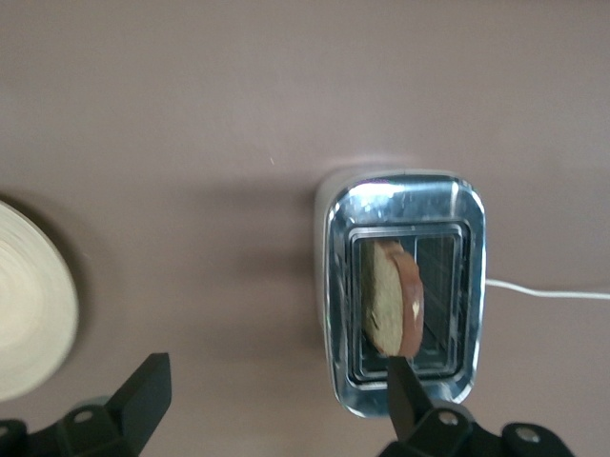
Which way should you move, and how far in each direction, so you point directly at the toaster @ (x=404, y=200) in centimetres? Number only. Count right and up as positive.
(10.1, 6.6)

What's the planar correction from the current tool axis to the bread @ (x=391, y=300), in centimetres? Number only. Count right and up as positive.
(8.6, -2.1)

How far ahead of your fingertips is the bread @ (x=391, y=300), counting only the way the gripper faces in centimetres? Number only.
15.8

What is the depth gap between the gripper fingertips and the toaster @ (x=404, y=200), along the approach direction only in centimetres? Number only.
17.9

